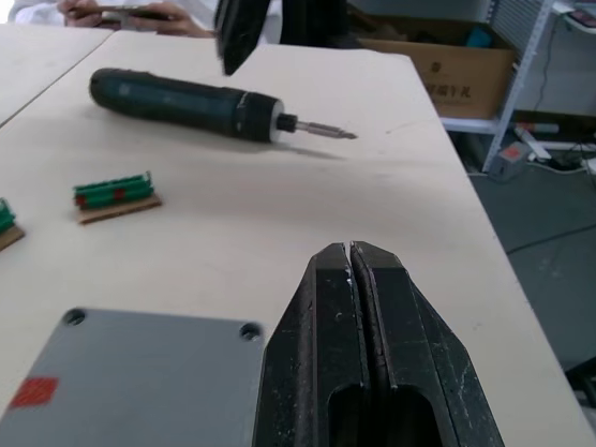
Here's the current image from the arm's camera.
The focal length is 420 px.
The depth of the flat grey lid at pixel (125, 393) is thirteen centimetres.
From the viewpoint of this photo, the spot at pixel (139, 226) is twenty-seven centimetres away.
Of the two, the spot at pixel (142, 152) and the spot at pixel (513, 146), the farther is the spot at pixel (513, 146).
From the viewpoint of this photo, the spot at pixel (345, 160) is thirty-five centimetres away.
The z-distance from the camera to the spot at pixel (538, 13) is one hundred thirty-three centimetres.
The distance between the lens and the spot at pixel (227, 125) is thirty-five centimetres.
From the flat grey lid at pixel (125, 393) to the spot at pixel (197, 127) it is twenty-seven centimetres.
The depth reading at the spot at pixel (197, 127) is thirty-six centimetres.
